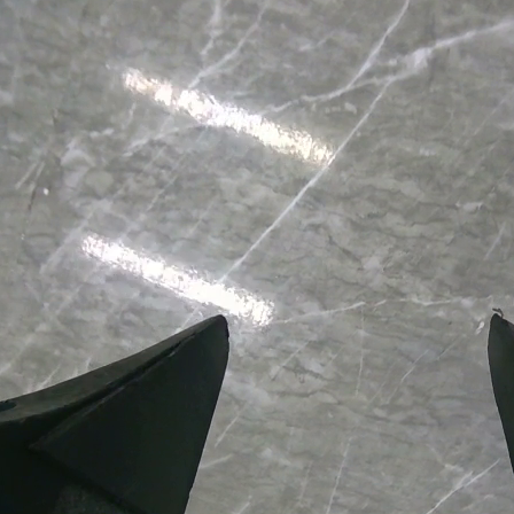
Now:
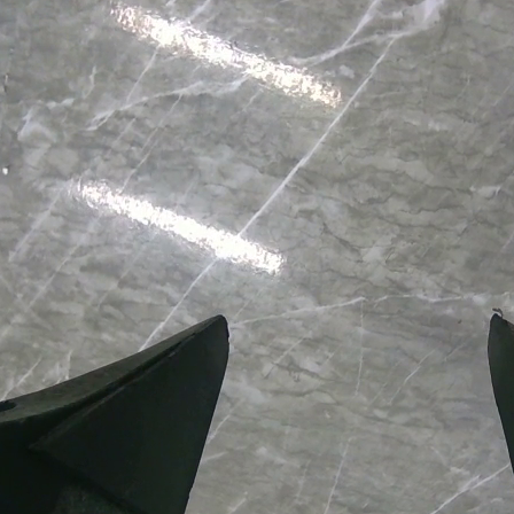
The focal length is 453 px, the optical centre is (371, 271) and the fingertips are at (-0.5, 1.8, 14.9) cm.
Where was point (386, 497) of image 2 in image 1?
[384, 496]
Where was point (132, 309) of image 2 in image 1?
[152, 316]
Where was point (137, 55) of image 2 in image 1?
[172, 94]
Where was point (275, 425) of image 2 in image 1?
[281, 426]
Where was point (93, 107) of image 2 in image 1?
[130, 136]
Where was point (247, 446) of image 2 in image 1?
[252, 449]
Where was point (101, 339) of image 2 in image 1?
[120, 345]
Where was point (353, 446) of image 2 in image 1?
[354, 446]
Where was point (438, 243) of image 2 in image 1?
[430, 252]
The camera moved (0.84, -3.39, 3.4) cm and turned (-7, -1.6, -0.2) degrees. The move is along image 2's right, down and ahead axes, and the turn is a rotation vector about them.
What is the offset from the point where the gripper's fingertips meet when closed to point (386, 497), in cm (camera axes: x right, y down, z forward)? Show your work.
Same point in image 1: (384, 496)
Lens distortion: small
With the camera's turn undone = (384, 496) rotated by (7, 1.6, 0.2) degrees = (395, 431)
Disparity in y = 431 - 497 = -66 px
Pixels from centre = 431 - 271 = 160 px
Depth = (focal length × move down - pixels from centre × move ahead) / disparity = (453 × (-3.39) - 160 × 3.4) / (-66) = (-1535.67 - 544) / (-66) = -2079.67 / (-66) = 31.5 cm
Right of the camera = (x - centre x) × depth / focal length = (386 - 371) × 31.5 / 453 = 1.0 cm
Down from the camera = (y - centre y) × depth / focal length = (497 - 271) × 31.5 / 453 = 15.7 cm
Offset = (right, down, depth) - fingertips = (1.0, 15.7, 31.5) - (-0.5, 1.8, 14.9) = (1.5, 13.9, 16.6) cm
Is that point where the fingertips would close? no
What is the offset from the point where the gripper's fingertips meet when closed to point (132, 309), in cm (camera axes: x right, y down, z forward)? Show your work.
Same point in image 1: (152, 316)
Lens distortion: small
With the camera's turn undone = (152, 316) rotated by (7, 1.6, 0.2) degrees = (168, 260)
Disparity in y = 260 - 309 = -49 px
Pixels from centre = 260 - 271 = -11 px
Depth = (focal length × move down - pixels from centre × move ahead) / disparity = (453 × (-3.39) - (-11) × 3.4) / (-49) = (-1535.67 - (-37.4)) / (-49) = -1498.27 / (-49) = 30.6 cm
Right of the camera ≈ -16.3 cm
Down from the camera ≈ 2.6 cm
Offset = (right, down, depth) - fingertips = (-16.3, 2.6, 30.6) - (-0.5, 1.8, 14.9) = (-15.8, 0.8, 15.7) cm
Is that point where the fingertips would close? no
